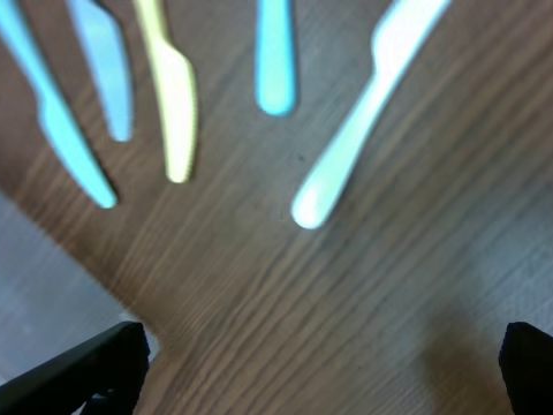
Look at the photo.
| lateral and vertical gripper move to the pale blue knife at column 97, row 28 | Left by 13 cm, up by 8 cm. |
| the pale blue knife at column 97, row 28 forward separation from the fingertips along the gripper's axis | 17 cm. |
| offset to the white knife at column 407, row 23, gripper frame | Right by 5 cm, up by 8 cm, forward by 14 cm. |
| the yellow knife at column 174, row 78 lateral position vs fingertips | Left by 9 cm. |
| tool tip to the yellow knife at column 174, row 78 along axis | 16 cm. |
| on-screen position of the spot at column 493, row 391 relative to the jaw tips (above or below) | Below. |
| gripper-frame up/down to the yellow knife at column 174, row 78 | Up by 5 cm. |
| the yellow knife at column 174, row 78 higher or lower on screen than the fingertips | Higher. |
